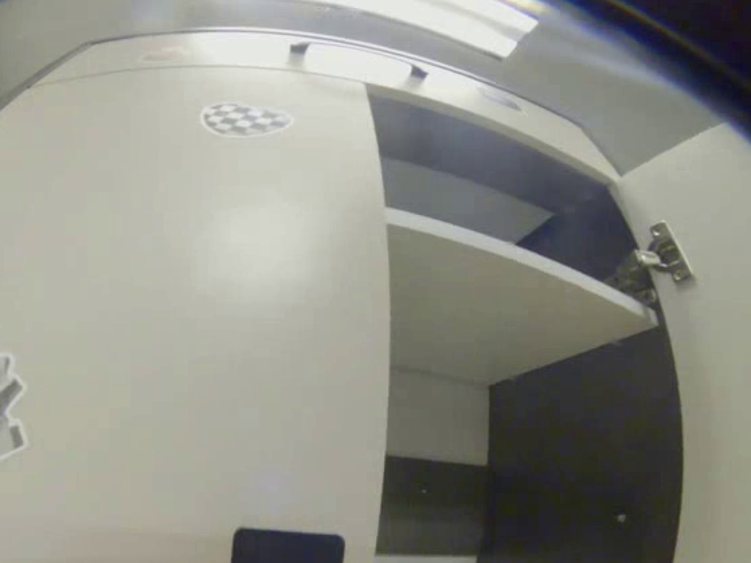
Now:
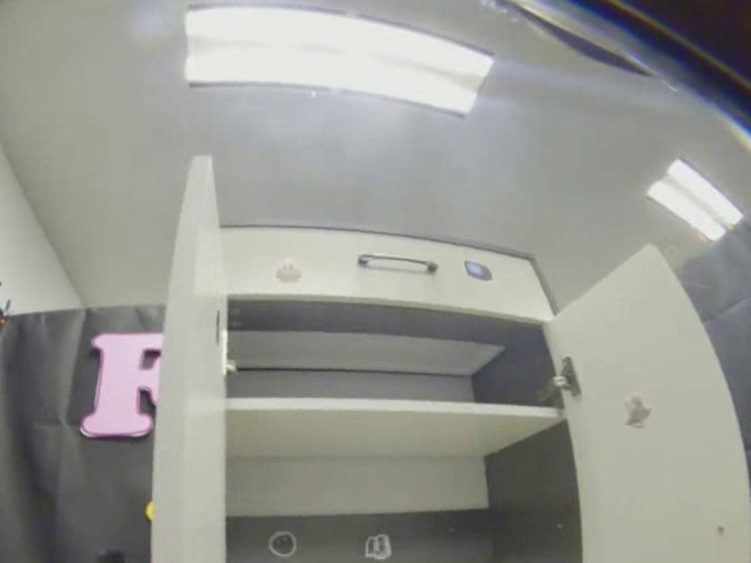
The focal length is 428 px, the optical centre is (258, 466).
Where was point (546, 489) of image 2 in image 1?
[590, 451]
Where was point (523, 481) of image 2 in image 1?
[557, 430]
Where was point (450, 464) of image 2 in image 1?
[437, 387]
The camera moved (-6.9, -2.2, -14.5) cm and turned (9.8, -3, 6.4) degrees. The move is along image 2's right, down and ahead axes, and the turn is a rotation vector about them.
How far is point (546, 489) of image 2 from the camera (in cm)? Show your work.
Same point in image 1: (590, 451)
Lens distortion: too large to triangulate
Depth by eye: about 28.1 cm
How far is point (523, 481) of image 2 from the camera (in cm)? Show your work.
Same point in image 1: (557, 430)
Lens distortion: too large to triangulate
Depth by eye: about 31.3 cm
